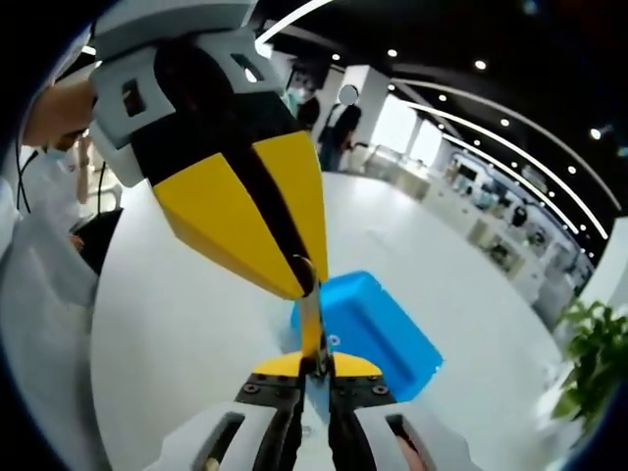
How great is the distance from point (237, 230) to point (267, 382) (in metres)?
0.063

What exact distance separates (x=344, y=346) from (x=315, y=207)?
227mm

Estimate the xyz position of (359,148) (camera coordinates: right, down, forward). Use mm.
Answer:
(706, -1670, 3055)

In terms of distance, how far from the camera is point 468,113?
2.888 m

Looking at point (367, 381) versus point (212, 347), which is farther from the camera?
point (212, 347)

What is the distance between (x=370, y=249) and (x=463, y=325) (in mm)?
270

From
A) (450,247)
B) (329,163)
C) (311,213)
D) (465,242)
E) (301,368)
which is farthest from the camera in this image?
(329,163)

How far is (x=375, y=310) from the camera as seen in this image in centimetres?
28.2

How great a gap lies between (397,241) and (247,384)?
52.6cm

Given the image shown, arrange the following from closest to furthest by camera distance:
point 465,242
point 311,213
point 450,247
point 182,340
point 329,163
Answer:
1. point 311,213
2. point 182,340
3. point 450,247
4. point 465,242
5. point 329,163

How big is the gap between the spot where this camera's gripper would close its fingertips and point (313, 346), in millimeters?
47

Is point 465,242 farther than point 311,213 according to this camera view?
Yes

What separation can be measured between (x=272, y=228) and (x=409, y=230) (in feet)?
2.121

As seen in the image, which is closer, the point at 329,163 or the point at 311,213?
the point at 311,213

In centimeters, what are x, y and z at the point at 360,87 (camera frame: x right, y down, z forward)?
(84.7, -311.9, 301.3)

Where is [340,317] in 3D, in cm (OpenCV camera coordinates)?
(3.3, 9.2, 27.8)

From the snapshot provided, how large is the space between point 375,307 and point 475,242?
312.3 centimetres

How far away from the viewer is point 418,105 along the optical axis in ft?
11.881

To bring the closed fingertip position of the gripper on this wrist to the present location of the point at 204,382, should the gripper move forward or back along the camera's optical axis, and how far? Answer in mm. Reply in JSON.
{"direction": "forward", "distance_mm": 34}

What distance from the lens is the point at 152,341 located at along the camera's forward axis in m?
0.166

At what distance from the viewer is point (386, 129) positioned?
154.35 inches

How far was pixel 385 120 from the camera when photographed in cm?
376.6

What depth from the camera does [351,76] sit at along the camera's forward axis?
307.1cm

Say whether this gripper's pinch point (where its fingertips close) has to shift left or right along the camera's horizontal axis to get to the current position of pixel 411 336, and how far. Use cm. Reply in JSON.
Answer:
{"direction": "right", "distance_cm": 11.8}

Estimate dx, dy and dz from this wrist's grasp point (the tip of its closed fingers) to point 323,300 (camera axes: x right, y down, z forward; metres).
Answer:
(0.005, 0.005, 0.148)

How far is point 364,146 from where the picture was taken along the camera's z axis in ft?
10.375

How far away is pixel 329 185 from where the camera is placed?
2.418ft
